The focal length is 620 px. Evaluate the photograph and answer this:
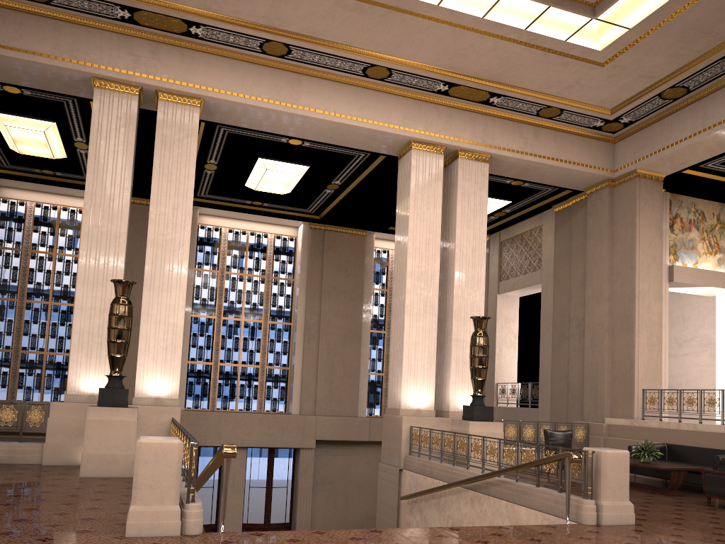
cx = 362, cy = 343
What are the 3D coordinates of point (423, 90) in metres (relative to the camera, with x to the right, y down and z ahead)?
(1.18, -4.89, 12.05)

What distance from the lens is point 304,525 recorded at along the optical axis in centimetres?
1757

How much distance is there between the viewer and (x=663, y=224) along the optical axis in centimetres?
1433

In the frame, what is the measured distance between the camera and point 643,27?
9.88m

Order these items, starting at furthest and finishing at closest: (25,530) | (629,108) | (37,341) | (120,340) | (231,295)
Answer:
(231,295) > (37,341) > (629,108) > (120,340) > (25,530)

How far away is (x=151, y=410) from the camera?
10.1m

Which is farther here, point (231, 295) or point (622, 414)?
point (231, 295)

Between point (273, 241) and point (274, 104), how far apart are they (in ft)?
25.3

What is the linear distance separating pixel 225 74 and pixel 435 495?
8.08 m

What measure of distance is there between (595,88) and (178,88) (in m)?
7.68

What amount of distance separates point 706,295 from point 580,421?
4.81 meters

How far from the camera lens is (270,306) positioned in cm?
1860

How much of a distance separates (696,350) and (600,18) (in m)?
11.6

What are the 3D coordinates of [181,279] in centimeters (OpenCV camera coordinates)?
(-309, -110, 1065)

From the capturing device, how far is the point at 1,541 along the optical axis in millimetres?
4863

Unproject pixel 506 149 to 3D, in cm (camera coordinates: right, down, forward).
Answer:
(296, -398, 1280)

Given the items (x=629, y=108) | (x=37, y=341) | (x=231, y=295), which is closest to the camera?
(x=629, y=108)

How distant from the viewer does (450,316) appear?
12450 mm

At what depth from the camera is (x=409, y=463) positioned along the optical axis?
443 inches

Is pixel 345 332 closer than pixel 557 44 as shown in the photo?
No

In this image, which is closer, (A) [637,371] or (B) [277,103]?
(B) [277,103]

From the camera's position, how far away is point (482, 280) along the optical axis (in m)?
12.6

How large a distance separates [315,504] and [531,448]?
11432mm
